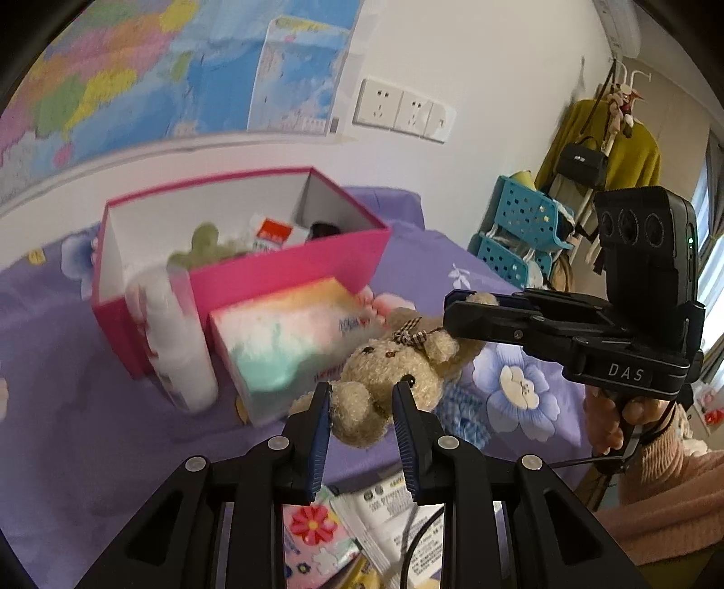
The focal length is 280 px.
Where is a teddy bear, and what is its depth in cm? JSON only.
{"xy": [416, 352], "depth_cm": 13.9}
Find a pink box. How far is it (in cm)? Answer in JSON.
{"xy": [144, 225], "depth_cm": 24.3}
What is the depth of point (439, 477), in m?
0.068
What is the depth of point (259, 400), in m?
0.167
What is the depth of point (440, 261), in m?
0.452
